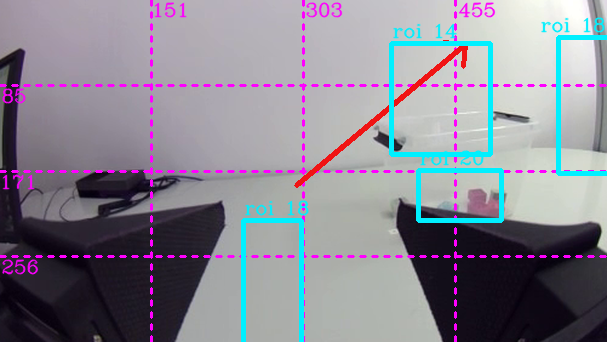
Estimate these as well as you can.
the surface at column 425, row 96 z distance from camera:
74.4 centimeters
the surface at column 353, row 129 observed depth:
77.8 centimeters
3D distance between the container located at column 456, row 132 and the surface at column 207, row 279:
40.7 centimeters
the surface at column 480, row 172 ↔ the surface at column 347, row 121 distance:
45.7 centimeters
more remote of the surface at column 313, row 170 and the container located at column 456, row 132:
The surface at column 313, row 170
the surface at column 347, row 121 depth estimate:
77.0 centimeters
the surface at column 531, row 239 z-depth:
4.3 centimeters
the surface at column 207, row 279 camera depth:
36.7 centimeters
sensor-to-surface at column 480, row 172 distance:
36.5 centimeters
